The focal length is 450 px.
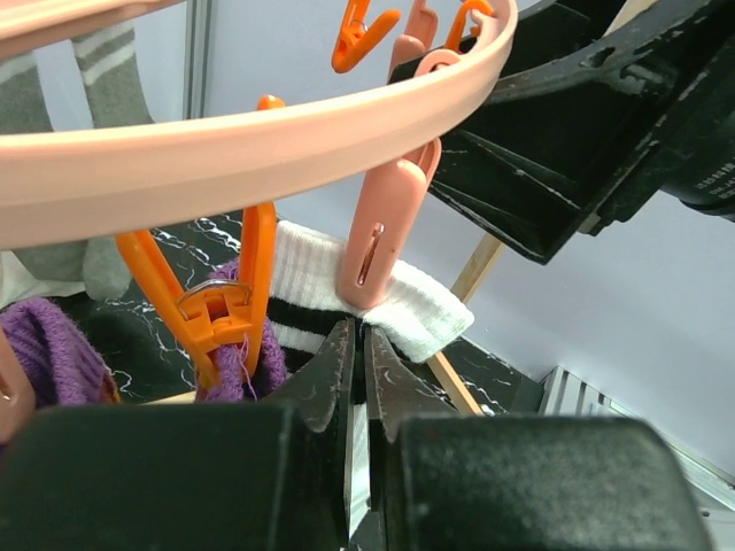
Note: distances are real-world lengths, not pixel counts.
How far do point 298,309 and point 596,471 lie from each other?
0.404 ft

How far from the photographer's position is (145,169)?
0.064 meters

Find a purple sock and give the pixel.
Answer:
(46, 346)

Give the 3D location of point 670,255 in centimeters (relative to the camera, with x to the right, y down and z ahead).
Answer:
(36.4, -2.9, 53.5)

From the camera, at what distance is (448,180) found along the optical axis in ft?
0.530

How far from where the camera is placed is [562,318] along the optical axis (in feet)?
2.104

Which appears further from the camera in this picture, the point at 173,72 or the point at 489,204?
the point at 173,72

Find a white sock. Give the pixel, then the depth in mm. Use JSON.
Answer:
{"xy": [311, 270], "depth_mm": 142}

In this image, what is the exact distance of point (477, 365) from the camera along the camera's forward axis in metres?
0.628

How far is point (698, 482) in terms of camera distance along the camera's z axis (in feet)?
0.103

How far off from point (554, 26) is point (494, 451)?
19.8 centimetres

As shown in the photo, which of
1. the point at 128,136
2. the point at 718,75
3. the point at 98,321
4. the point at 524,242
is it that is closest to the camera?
the point at 128,136

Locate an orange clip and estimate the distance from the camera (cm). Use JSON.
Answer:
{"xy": [224, 303], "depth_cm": 12.2}

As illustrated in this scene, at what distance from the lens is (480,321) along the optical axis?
706mm

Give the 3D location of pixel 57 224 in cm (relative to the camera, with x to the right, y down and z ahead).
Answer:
(-4.6, -0.8, 6.6)

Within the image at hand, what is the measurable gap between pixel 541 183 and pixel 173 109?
75.6cm

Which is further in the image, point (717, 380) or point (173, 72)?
point (173, 72)

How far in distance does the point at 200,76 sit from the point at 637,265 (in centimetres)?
70.8

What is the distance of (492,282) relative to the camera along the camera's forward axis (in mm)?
665

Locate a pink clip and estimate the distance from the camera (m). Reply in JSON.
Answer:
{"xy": [373, 246], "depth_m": 0.127}

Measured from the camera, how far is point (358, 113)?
8.2 centimetres
